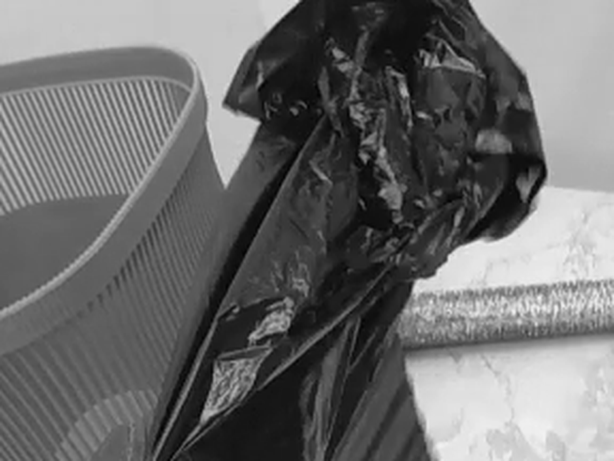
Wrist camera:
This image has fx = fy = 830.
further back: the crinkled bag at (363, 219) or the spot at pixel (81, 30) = spot at pixel (81, 30)
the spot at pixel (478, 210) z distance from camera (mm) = 188
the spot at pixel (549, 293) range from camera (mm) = 634
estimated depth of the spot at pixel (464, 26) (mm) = 198
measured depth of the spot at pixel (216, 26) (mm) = 799
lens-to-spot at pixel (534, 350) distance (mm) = 636
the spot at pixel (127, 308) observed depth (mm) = 368
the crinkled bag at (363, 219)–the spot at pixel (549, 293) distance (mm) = 493
